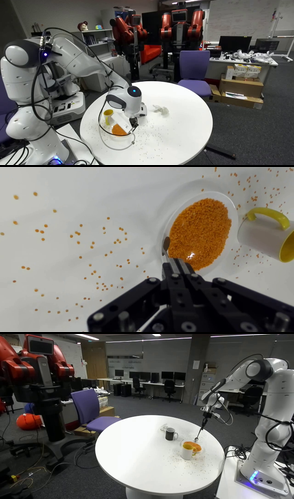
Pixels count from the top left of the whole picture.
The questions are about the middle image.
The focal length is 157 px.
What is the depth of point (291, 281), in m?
0.589
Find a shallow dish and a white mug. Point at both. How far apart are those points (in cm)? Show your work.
Shallow dish: at (234, 230), depth ~ 33.6 cm
White mug: at (261, 233), depth ~ 32.5 cm
Gap in the image plane ~ 5.2 cm
Depth gap = 33.6 - 32.5 = 1.1 cm
Straight-line distance = sqrt(gap in the image plane**2 + depth gap**2) = sqrt(5.2**2 + 1.1**2) = 5.3 cm
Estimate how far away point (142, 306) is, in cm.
10.4
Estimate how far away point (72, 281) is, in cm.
27.1
